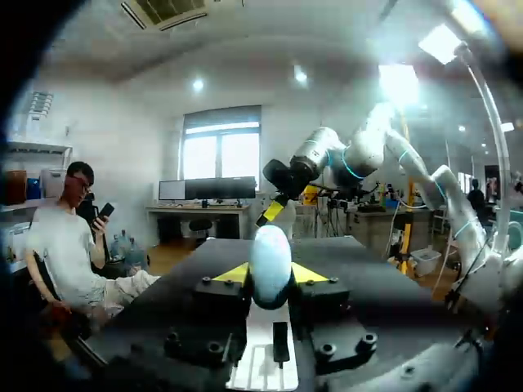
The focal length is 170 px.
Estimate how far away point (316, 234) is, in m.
2.43
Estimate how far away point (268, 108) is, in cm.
273.5
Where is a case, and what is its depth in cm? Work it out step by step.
Location: (270, 266)
Edge pixels: (249, 267), (291, 267)
Span in pixels = 291 - 249 = 42 px
Real span ≈ 2.5 cm
Depth = focal length × real span / span in pixels = 170 × 2.5 / 42 = 10.1 cm
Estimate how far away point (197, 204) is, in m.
2.45
